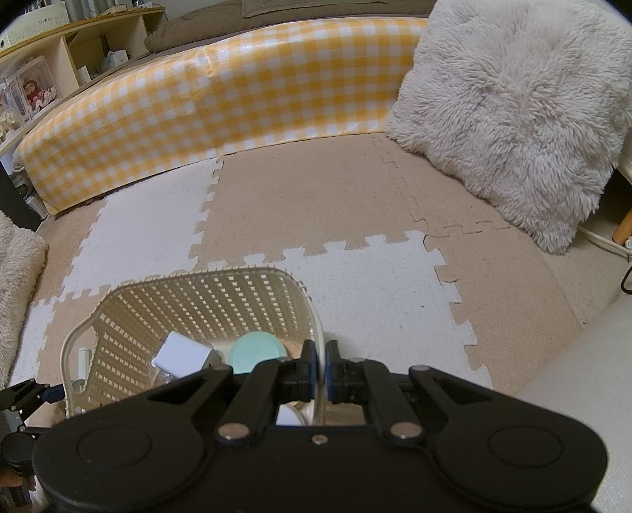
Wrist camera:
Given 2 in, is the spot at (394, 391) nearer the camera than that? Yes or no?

no

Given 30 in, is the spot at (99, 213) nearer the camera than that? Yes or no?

yes

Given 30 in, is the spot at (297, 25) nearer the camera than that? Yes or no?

yes

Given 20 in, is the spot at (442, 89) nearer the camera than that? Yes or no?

yes

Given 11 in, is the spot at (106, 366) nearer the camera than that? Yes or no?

yes

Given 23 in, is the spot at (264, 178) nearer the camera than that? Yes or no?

yes

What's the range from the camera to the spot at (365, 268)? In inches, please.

12.2

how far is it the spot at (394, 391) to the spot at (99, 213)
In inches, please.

25.7

